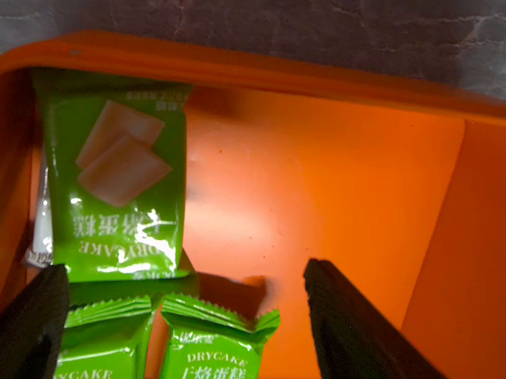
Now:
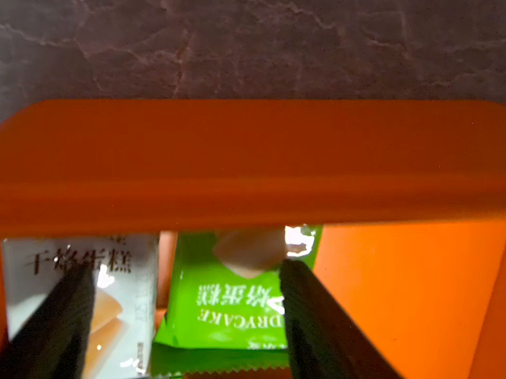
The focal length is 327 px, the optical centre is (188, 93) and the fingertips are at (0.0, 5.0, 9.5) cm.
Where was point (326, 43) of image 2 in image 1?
[299, 6]
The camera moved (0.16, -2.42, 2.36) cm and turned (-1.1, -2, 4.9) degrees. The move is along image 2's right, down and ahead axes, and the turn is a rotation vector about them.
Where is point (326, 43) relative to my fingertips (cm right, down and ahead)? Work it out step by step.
In image 1: (299, 6)
Lens distortion: small
Corrected for the turn = (299, 6) rotated by (1.1, 2, -4.9) degrees = (304, -12)
Parallax in y = -12 − 43 = -55 px
Pixels from centre = -12 − 93 = -105 px
Depth = (focal length × move down − pixels from centre × move ahead) / parallax = (327 × (-2.42) − (-105) × 2.36) / (-55) = (-791.34 − (-247.8)) / (-55) = -543.54 / (-55) = 9.9 cm
Right of the camera = (x − centre x) × depth / focal length = (326 − 188) × 9.9 / 327 = 4.2 cm
Down from the camera = (y − centre y) × depth / focal length = (43 − 93) × 9.9 / 327 = -1.5 cm
From the fingertips = (right, down, depth) − fingertips = (4.2, -1.5, 9.9) − (0.0, 5.0, 9.5) = (4.2, -6.5, 0.4) cm
Would closing now pinch that exact spot? no
